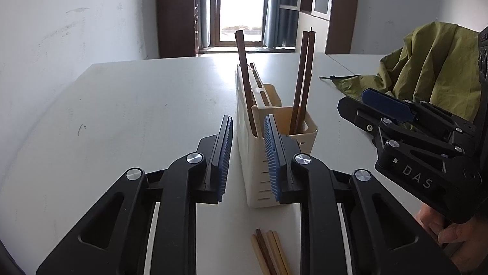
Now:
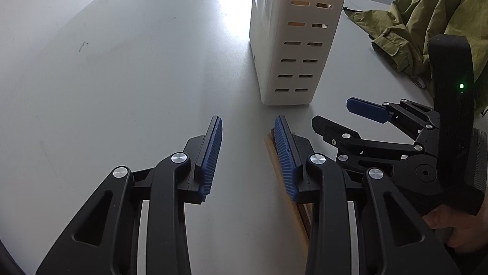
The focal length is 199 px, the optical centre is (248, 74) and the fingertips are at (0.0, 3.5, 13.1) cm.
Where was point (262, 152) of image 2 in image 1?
[248, 248]
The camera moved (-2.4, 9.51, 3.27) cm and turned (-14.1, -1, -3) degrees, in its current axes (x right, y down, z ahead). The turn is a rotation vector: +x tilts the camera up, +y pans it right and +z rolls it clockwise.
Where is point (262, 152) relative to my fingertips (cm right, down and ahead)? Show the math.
Same point in image 1: (248, 248)
Lens distortion: too large to triangulate
Estimated depth ≈ 21.7 cm
Right of the camera ≈ 1.6 cm
Down from the camera ≈ 8.9 cm
From the fingertips = (right, down, depth) - fingertips = (1.6, 8.9, 21.7) - (0.0, 3.5, 13.1) = (1.6, 5.4, 8.6) cm
Is that point where the fingertips would close? no
